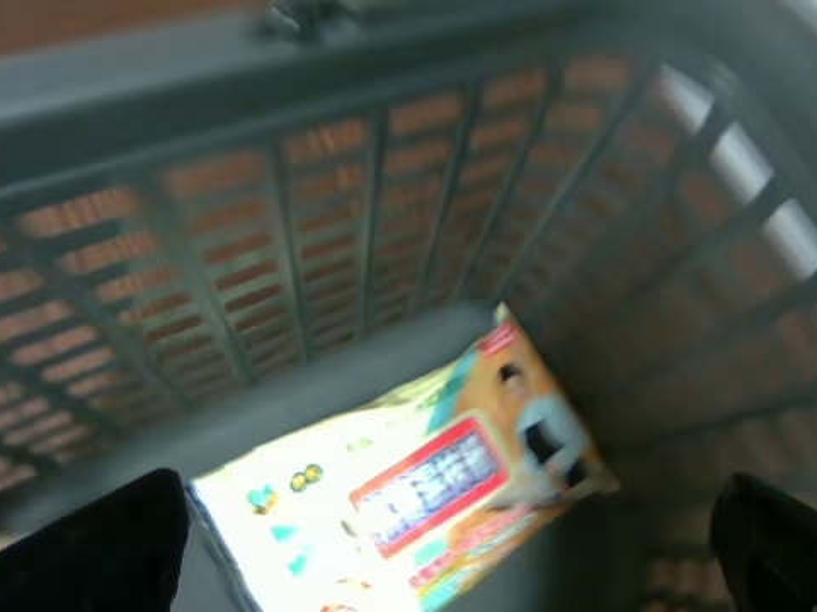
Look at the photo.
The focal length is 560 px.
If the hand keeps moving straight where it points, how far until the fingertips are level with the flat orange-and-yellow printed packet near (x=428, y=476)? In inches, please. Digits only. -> 6.6
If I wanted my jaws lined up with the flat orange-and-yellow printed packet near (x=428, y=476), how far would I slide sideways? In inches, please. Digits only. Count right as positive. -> -0.4
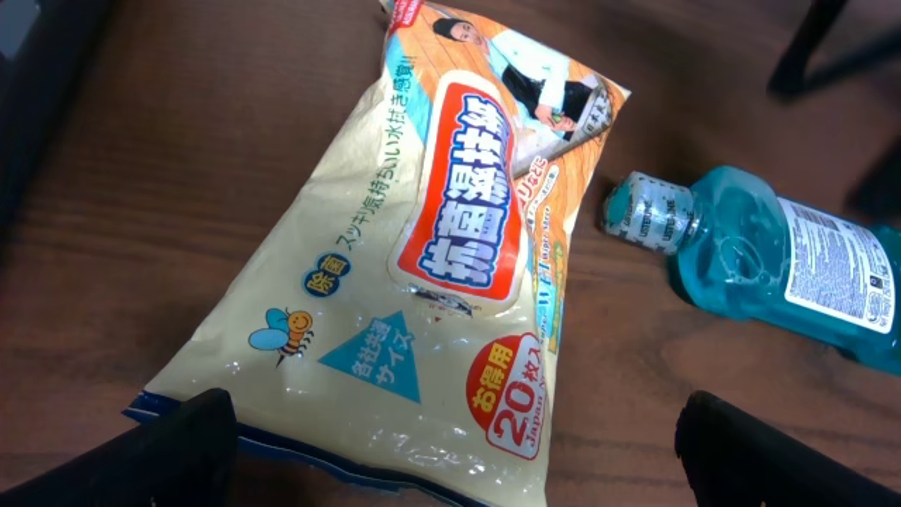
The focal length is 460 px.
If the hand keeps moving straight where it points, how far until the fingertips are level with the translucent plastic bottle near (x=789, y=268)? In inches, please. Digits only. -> 4.3
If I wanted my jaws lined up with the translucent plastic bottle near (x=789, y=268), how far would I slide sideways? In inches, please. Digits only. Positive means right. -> 5.9
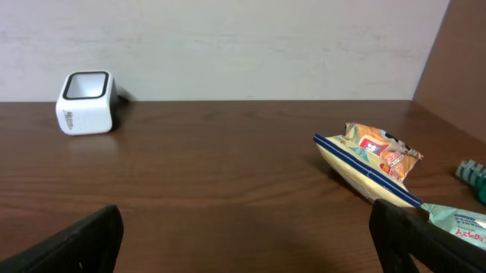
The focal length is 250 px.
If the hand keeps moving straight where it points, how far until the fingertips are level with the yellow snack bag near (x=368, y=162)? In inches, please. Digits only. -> 8.1
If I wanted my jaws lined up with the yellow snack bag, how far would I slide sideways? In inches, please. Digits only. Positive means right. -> 6.5
